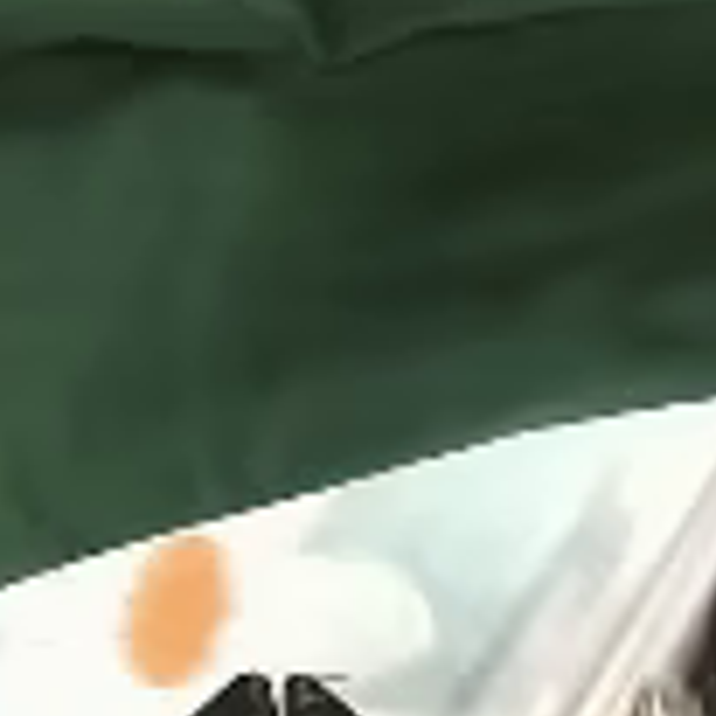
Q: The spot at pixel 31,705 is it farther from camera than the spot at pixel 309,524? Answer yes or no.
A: no
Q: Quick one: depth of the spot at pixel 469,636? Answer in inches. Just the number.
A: 20.3
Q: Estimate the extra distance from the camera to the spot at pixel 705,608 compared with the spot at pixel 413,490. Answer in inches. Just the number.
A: 6.7
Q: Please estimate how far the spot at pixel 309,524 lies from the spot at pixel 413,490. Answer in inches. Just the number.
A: 1.9
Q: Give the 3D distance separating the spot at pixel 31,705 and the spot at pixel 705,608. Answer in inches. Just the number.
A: 13.8
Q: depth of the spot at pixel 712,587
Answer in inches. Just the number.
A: 25.6
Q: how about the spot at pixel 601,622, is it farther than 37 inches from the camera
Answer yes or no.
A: no
